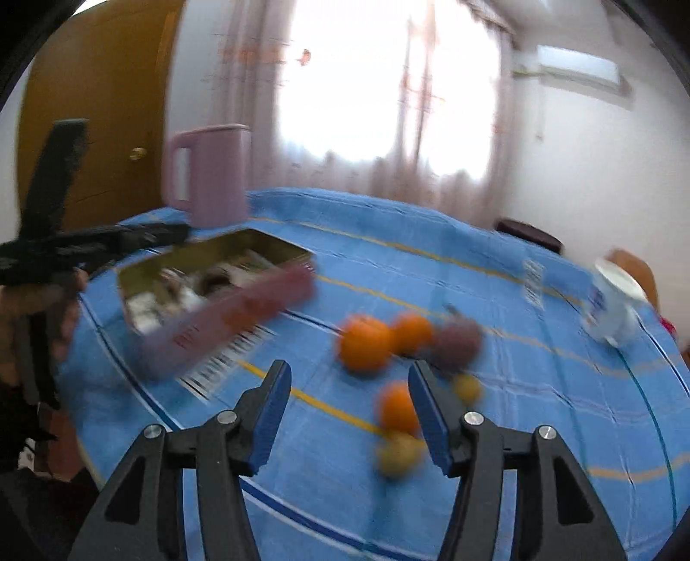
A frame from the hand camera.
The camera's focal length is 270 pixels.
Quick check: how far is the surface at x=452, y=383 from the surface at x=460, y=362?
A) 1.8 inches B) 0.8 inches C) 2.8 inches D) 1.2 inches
B) 0.8 inches
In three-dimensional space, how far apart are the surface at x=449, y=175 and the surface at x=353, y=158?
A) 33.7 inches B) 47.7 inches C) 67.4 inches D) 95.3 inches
A) 33.7 inches
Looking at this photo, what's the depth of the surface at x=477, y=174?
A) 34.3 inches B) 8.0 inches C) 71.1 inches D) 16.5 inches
C) 71.1 inches
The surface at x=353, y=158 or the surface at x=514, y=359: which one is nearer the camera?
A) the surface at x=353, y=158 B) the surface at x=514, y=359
B) the surface at x=514, y=359
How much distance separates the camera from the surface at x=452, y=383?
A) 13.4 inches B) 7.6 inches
B) 7.6 inches
